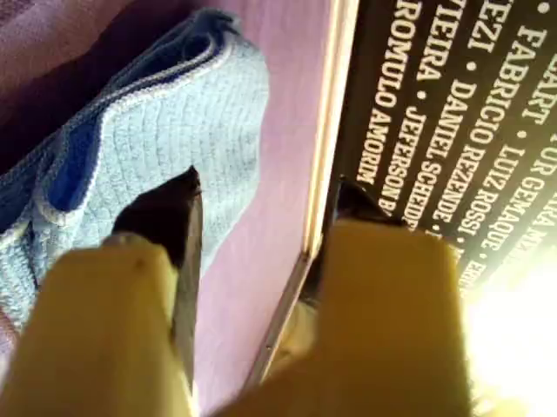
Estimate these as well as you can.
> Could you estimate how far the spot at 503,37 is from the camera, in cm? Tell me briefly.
The spot at 503,37 sits 48.2 cm from the camera.
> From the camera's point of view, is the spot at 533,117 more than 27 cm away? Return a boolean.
true
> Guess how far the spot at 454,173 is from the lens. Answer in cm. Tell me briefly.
In this image, the depth of the spot at 454,173 is roughly 64.4 cm.
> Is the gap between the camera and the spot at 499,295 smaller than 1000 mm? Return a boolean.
true
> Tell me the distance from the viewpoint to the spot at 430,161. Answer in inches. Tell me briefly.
In this image, the depth of the spot at 430,161 is roughly 25.4 in.
